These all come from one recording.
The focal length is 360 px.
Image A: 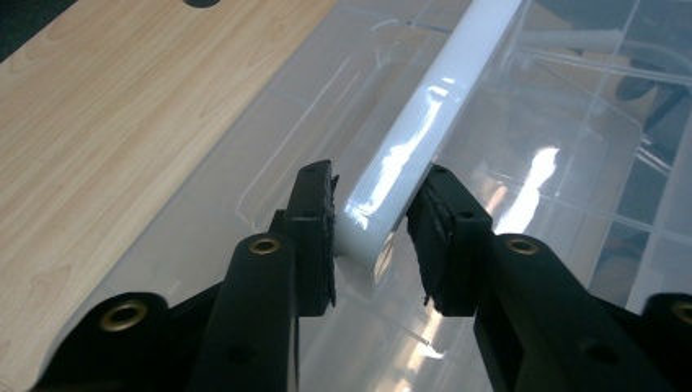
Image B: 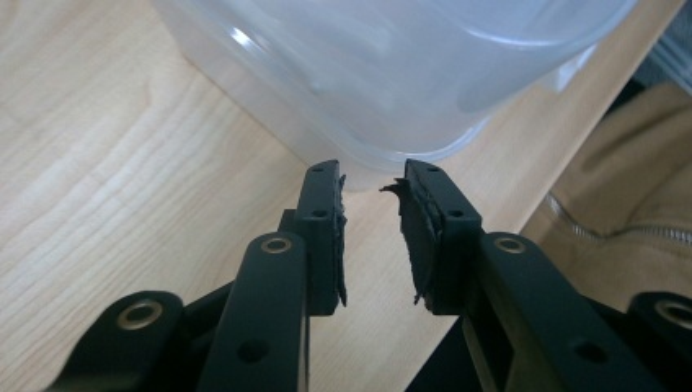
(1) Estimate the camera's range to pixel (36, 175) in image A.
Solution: 31.3 centimeters
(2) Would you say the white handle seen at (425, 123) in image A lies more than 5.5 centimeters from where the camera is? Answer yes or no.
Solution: yes
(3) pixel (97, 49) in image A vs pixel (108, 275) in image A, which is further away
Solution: pixel (97, 49) in image A
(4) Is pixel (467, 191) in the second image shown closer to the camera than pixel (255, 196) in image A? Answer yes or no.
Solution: yes
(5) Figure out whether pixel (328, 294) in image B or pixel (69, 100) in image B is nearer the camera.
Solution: pixel (328, 294) in image B
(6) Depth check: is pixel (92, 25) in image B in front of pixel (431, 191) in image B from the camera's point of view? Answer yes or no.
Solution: no
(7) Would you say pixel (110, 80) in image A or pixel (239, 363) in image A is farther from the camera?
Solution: pixel (110, 80) in image A
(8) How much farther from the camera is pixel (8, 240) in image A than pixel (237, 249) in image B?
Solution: 7.2 centimeters
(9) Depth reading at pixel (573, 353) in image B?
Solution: 4.9 centimeters
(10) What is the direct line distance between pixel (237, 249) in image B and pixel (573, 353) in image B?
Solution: 20.1 centimeters
